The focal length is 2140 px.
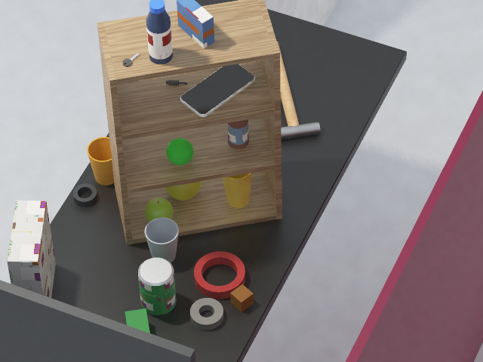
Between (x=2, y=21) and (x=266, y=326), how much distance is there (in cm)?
133.9

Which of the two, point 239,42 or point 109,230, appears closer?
point 239,42

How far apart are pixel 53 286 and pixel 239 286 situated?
396 millimetres

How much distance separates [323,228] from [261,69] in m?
1.334

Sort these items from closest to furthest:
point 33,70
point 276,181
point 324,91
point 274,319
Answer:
point 276,181 < point 324,91 < point 274,319 < point 33,70

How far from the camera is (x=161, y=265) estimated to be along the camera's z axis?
4.420 meters

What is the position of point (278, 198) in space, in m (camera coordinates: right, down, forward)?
(0.080, 0.038, 4.578)

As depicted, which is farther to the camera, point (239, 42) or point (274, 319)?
point (274, 319)

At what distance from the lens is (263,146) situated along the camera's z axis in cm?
452.4

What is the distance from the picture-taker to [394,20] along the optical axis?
243.74 inches

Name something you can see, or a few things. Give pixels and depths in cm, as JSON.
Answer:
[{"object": "phone", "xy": [217, 89], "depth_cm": 439.1}, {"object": "ball", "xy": [179, 151], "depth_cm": 445.5}]

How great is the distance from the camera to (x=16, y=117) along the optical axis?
5.986m

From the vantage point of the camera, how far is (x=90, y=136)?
19.472 feet

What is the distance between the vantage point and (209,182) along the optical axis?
4.685 metres

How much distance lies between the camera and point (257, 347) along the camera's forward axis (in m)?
5.464

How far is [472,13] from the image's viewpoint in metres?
6.203

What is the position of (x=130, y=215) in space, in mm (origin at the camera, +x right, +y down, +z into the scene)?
(-241, 74, 4632)

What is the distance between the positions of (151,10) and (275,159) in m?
0.517
